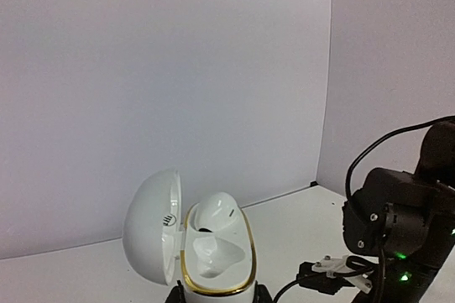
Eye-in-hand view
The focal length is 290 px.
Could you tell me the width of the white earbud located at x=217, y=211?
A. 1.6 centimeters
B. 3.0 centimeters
A.
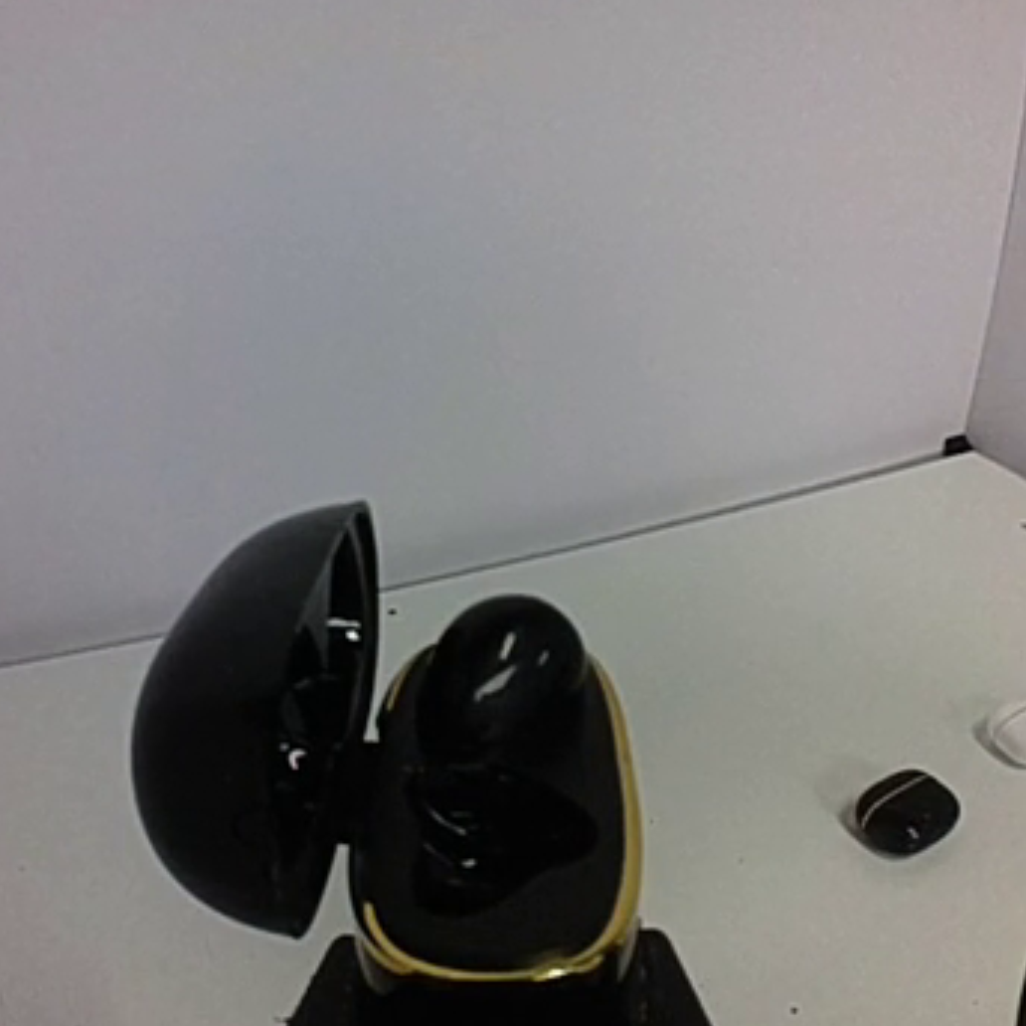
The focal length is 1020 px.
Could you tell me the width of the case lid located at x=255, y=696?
2.1 centimeters
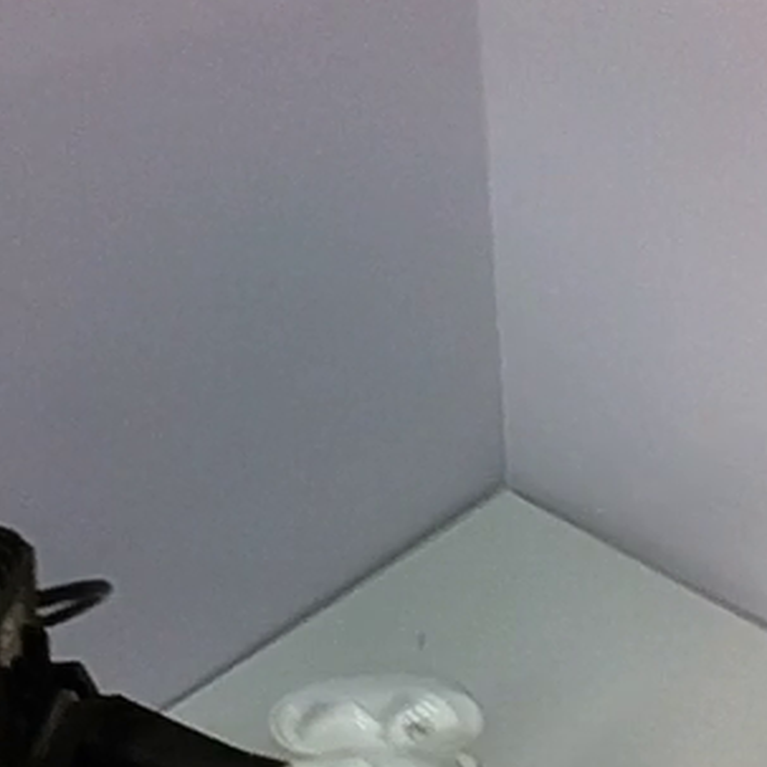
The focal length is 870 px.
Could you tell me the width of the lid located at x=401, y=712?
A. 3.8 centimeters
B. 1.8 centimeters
B.
